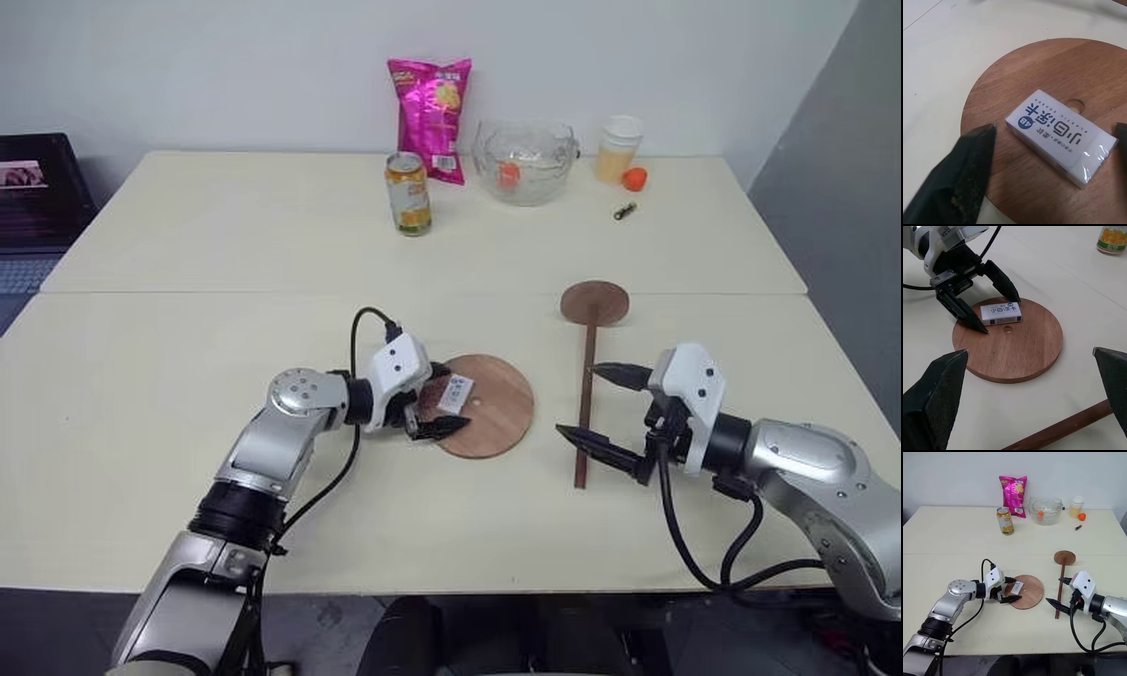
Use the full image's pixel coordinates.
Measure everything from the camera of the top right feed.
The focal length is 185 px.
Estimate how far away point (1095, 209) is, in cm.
8.6
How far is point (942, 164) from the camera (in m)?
0.07
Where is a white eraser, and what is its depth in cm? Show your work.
Pixel: (1061, 136)
Opposite edges: (1020, 105), (1101, 165)
Size in pixels = √((1101 - 1020)² + (165 - 105)²) = 101 px
True size ≈ 5.2 cm
Distance from the camera = focal length × true size / size in pixels = 185 × 5.2 / 101 = 9.5 cm
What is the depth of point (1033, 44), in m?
0.15
